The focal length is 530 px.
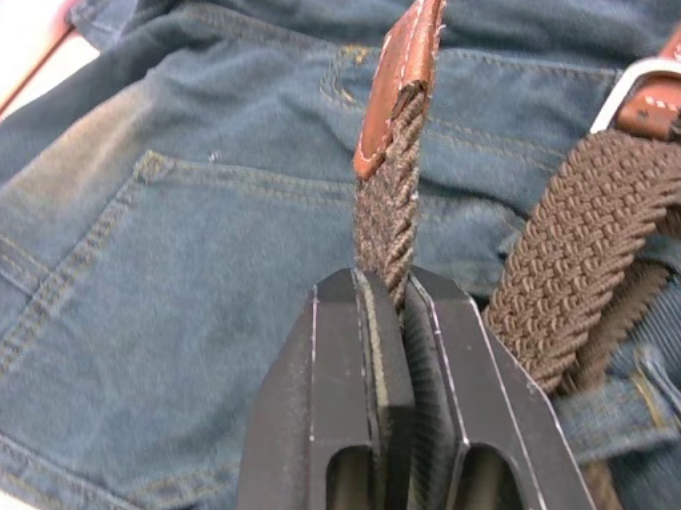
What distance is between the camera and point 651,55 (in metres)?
0.19

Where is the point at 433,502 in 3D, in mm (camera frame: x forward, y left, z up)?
(62, -11, -30)

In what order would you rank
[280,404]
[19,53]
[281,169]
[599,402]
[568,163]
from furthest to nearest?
[19,53]
[281,169]
[568,163]
[599,402]
[280,404]

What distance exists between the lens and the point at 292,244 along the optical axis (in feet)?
0.70

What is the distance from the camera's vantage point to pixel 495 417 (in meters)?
0.06

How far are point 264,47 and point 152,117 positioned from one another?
0.07m

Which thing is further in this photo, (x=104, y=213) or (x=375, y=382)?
(x=104, y=213)

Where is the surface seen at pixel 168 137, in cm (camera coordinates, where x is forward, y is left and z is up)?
(28.0, 9.1, 6.2)

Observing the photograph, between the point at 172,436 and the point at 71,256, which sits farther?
the point at 71,256

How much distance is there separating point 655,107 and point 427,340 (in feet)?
0.44

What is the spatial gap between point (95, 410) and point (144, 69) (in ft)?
0.74

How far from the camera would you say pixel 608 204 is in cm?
13.8

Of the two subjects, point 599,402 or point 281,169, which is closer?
point 599,402

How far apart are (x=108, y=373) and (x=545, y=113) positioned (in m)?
0.20

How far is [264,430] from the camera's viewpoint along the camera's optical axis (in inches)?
2.35

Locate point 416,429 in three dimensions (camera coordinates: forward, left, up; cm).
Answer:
(6.9, -1.0, -2.3)

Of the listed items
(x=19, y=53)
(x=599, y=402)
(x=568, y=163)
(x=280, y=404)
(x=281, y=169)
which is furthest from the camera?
(x=19, y=53)

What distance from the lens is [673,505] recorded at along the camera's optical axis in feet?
0.34

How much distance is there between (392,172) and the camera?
95 mm

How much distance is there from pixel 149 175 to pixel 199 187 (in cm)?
3.2

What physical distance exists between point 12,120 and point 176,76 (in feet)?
0.49

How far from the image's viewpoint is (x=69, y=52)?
44.2 centimetres

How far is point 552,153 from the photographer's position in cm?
18.5
